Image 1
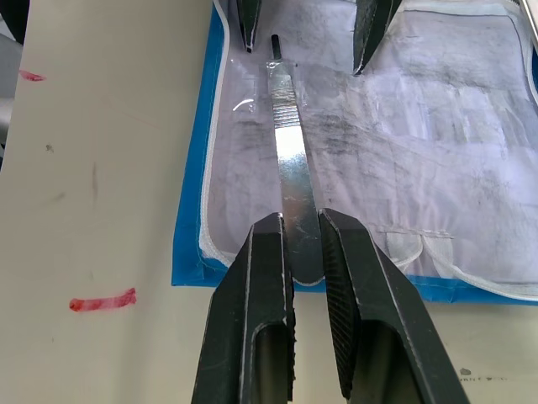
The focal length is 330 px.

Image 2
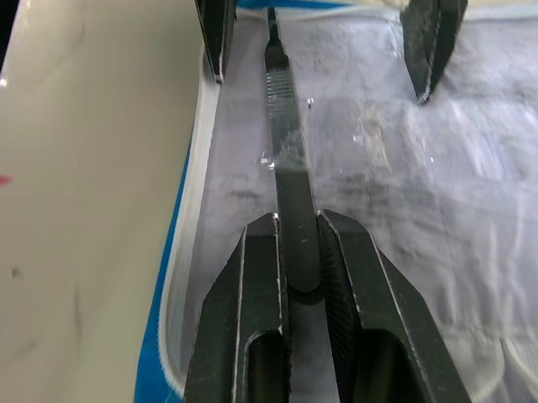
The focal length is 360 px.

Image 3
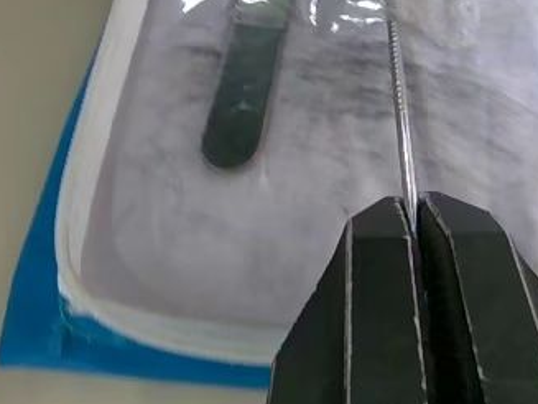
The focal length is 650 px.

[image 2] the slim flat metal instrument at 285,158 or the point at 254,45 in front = The slim flat metal instrument at 285,158
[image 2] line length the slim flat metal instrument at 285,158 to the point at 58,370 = 3.7in
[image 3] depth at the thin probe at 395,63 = 5.3in
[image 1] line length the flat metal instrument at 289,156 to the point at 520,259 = 4.5in
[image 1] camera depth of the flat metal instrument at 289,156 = 4.9in
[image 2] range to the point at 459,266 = 4.3in
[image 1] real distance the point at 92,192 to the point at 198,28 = 4.0in
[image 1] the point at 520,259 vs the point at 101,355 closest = The point at 101,355
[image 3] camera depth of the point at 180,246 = 4.8in
